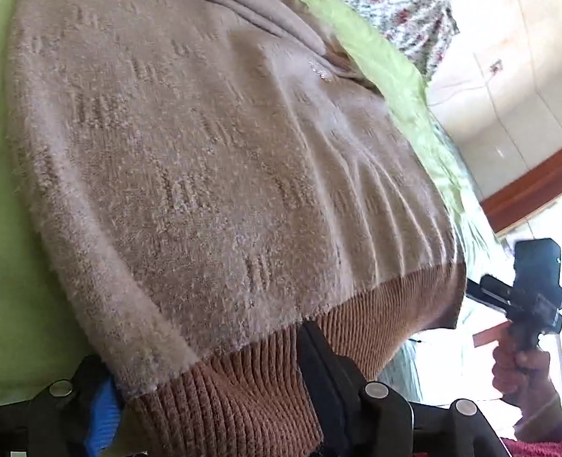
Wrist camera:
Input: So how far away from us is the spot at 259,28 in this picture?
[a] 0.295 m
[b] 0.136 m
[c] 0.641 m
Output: [a] 0.295 m
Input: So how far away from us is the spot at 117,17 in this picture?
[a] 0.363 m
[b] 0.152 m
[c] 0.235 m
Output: [b] 0.152 m
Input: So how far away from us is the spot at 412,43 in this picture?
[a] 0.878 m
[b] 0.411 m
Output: [a] 0.878 m
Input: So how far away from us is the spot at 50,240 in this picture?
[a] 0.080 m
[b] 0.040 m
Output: [a] 0.080 m
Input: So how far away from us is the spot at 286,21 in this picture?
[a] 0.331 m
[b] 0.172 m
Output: [a] 0.331 m
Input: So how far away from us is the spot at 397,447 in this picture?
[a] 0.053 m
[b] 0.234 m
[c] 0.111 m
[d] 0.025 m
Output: [a] 0.053 m
